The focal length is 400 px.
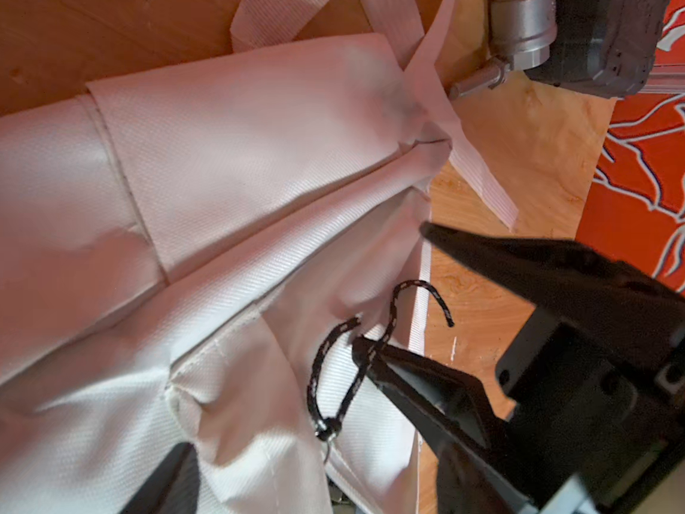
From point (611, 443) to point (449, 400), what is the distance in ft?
0.21

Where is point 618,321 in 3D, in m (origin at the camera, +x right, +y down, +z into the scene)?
(0.084, 0.018, 0.131)

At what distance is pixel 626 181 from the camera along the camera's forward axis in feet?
2.46

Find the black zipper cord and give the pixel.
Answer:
[313,387]

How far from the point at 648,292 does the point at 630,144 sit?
2.513 feet

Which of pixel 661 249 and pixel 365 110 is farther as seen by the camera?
pixel 661 249

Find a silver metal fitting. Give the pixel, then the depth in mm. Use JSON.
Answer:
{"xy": [521, 24], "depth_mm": 301}

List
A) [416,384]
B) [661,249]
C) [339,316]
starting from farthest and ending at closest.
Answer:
1. [661,249]
2. [416,384]
3. [339,316]

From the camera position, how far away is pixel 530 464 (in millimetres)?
166

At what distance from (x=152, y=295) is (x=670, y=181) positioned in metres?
0.86

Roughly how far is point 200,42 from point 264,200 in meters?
0.07

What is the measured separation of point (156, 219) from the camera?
114 mm

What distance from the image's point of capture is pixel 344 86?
0.17 metres

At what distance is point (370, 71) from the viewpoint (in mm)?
180

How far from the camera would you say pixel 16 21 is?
0.12 meters

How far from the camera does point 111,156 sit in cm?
10.6

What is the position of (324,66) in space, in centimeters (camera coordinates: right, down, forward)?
(-0.8, -7.2, 15.9)

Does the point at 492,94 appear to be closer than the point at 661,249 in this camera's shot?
Yes

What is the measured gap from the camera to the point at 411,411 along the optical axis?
157mm
